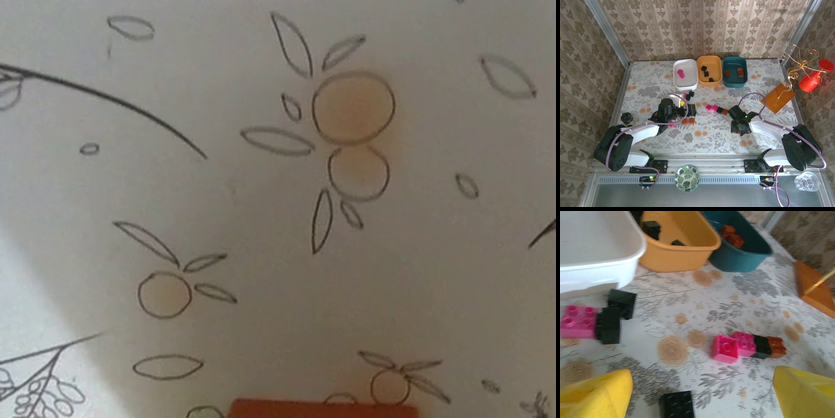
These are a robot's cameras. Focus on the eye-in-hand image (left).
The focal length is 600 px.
Query: distance camera the spot at (252, 320)
In m, please. Just the number.
Result: 0.098
Query: distance camera the spot at (305, 313)
In m, please. Just the number.
Result: 0.097
Query: distance camera the spot at (28, 259)
In m, please. Just the number.
Result: 0.101
Query: distance camera the spot at (175, 411)
In m, please. Just the number.
Result: 0.102
Query: distance camera the spot at (471, 84)
In m, please. Just the number.
Result: 0.090
Query: distance camera the spot at (25, 380)
In m, please. Just the number.
Result: 0.103
